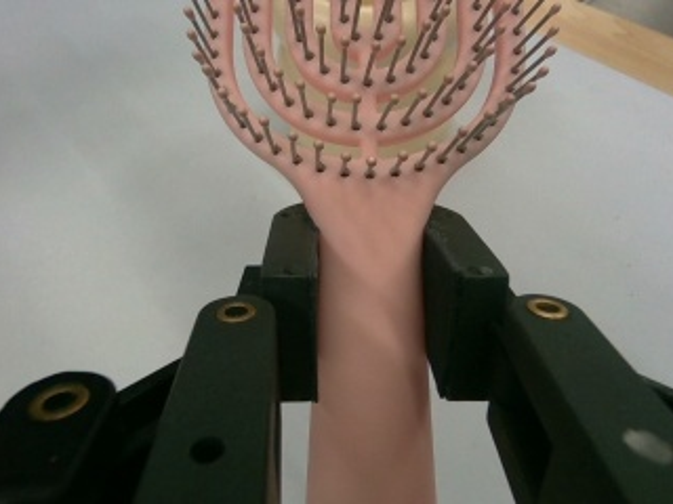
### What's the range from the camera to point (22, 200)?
Roughly 27.4 cm

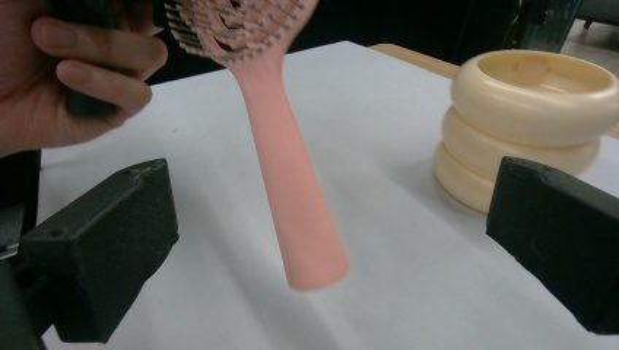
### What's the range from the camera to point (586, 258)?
Roughly 6.5 cm

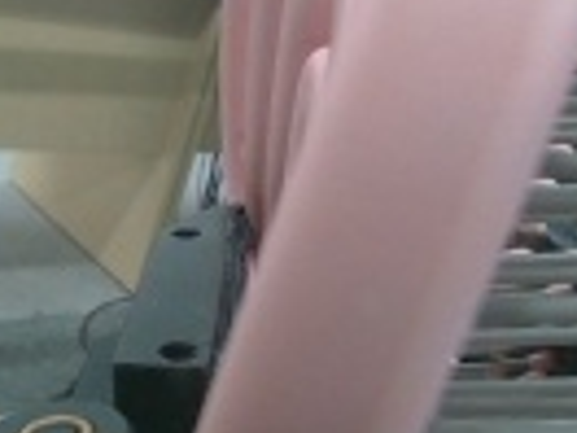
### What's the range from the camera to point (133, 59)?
Roughly 175.6 cm

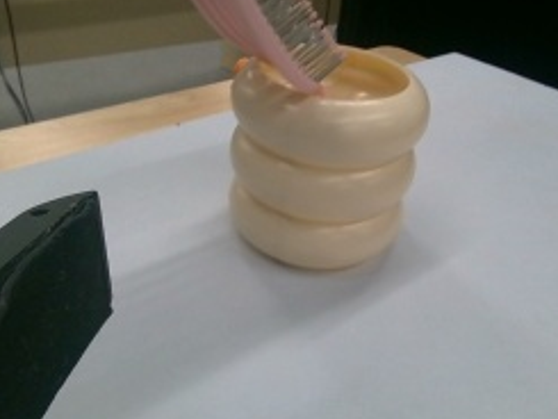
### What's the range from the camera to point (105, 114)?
Roughly 45.6 cm

